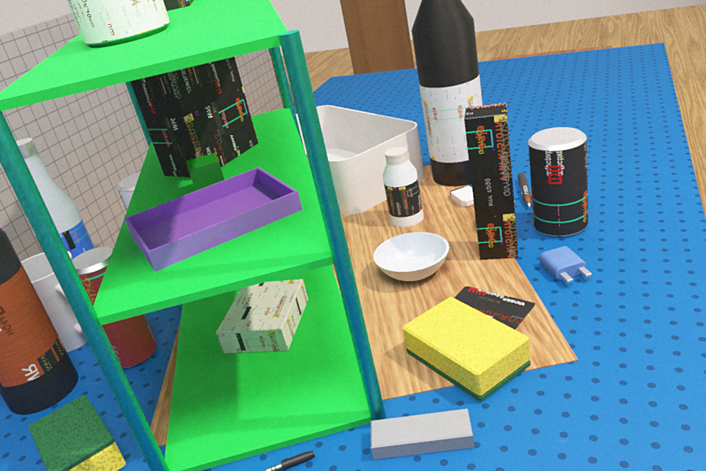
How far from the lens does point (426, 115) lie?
0.94 metres

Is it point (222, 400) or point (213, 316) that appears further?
point (213, 316)

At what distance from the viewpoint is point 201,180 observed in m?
0.64

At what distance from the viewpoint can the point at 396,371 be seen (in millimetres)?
619

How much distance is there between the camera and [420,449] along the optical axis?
521mm

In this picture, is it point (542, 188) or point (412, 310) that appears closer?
point (412, 310)

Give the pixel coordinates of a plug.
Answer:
[293,461]

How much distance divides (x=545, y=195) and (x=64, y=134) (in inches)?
32.71

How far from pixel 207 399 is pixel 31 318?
202 millimetres

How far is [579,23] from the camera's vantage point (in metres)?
4.58

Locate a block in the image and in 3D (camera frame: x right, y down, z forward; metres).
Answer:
[204, 171], at (-0.150, -0.065, 0.636)

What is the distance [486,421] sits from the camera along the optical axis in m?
0.54

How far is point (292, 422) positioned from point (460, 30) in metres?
0.57

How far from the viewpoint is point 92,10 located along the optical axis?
500 millimetres

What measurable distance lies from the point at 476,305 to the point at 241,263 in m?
0.29

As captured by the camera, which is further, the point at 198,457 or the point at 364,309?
the point at 364,309

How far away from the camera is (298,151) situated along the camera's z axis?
70.9cm

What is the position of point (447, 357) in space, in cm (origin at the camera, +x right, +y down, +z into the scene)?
(8.6, 11.1, 57.4)

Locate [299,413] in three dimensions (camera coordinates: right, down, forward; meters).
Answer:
(-0.049, 0.165, 0.583)
